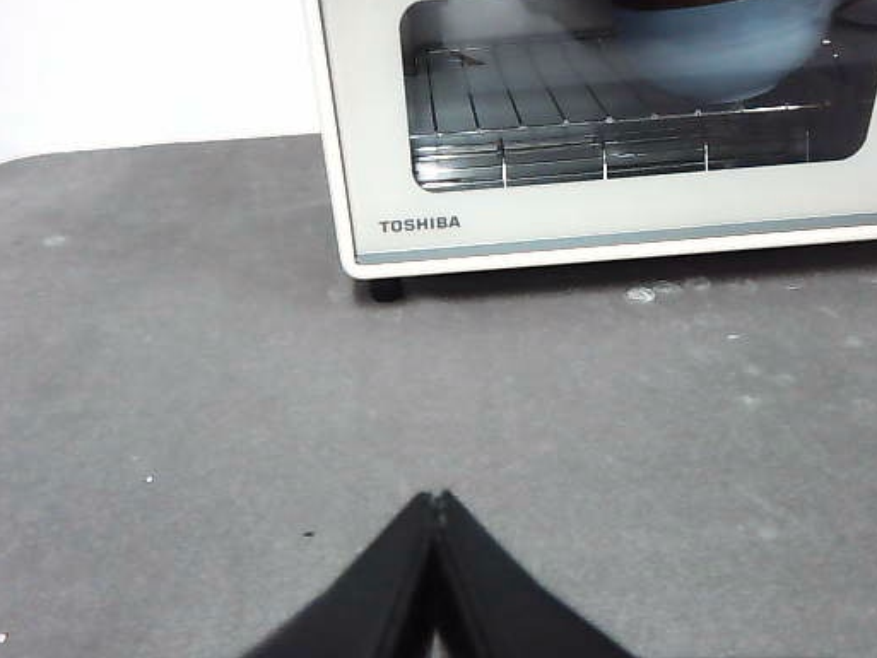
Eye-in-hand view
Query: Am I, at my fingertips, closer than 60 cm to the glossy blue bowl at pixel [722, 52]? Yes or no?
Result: yes
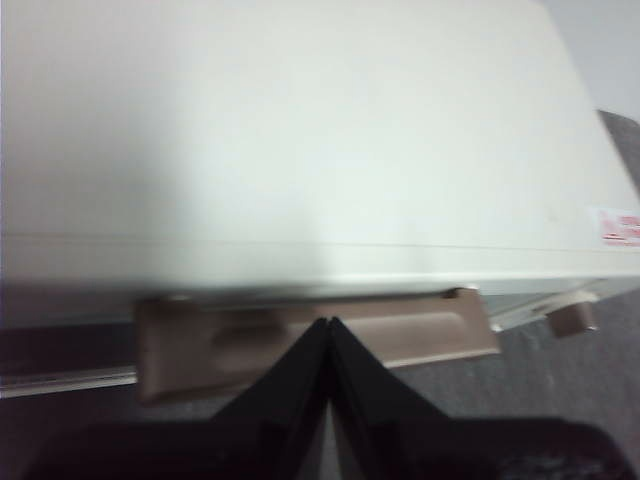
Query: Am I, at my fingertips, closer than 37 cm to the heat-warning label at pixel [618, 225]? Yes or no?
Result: yes
